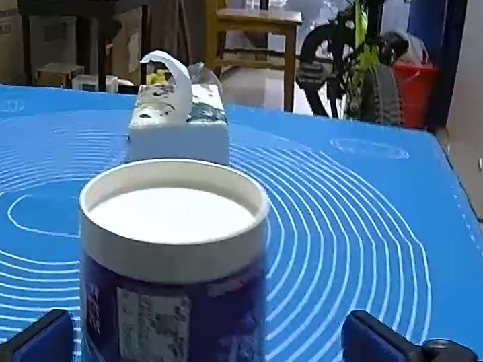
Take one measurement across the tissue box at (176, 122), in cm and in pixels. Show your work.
Actual span ~ 8.4 cm
Edge pixels: (130, 121), (226, 125)
Apparent span = sqrt((226 - 130)**2 + (125 - 121)**2) = 96 px
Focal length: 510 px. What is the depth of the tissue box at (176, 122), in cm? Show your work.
Depth = focal length * actual span / apparent span = 510 * 8.4 / 96 = 44.6 cm
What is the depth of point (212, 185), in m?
0.153
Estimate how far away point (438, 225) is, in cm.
39.4
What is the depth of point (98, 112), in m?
0.613
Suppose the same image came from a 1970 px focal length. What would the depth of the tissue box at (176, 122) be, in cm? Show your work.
Depth = focal length * actual span / apparent span = 1970 * 8.4 / 96 = 172.4 cm
